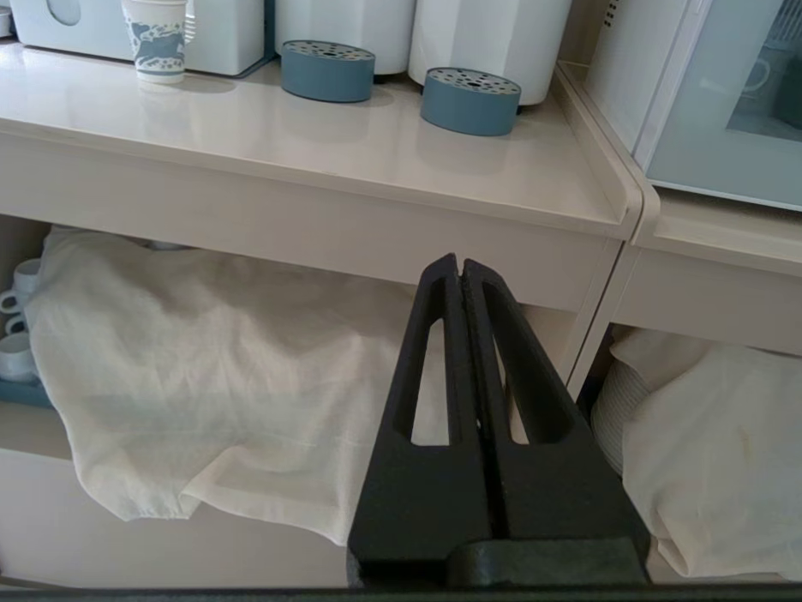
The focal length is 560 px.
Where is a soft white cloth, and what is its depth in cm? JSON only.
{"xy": [215, 354], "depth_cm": 78.8}
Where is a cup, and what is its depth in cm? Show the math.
Location: (13, 358)
Edge pixels: (7, 335), (18, 382)
Span in pixels = √((18 − 7)² + (382 − 335)²) = 48 px
Actual span ≈ 7.4 cm
Depth = focal length × actual span / span in pixels = 560 × 7.4 / 48 = 86.3 cm
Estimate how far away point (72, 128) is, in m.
0.513
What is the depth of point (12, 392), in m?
0.853
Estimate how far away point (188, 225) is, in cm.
55.9
